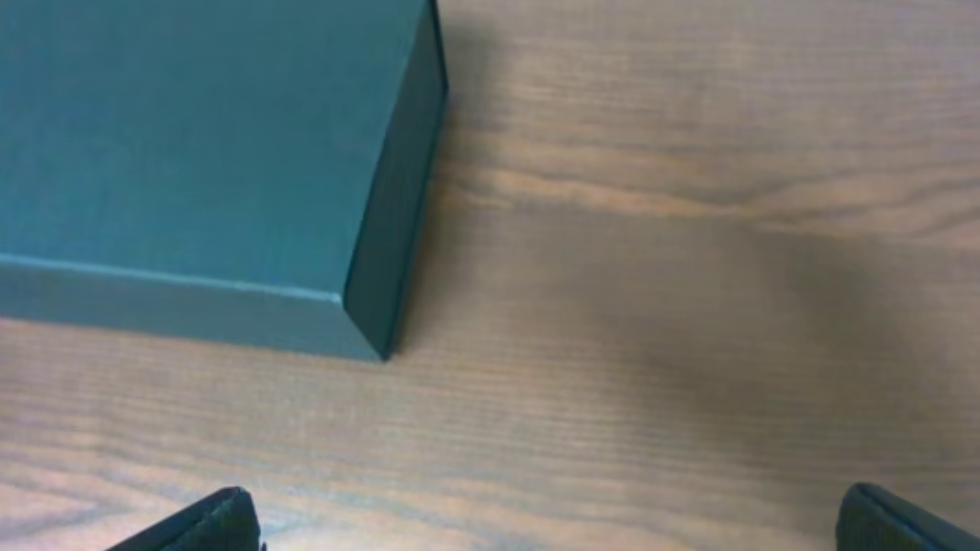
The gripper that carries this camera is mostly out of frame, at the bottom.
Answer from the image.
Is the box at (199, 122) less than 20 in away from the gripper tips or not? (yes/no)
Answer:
yes
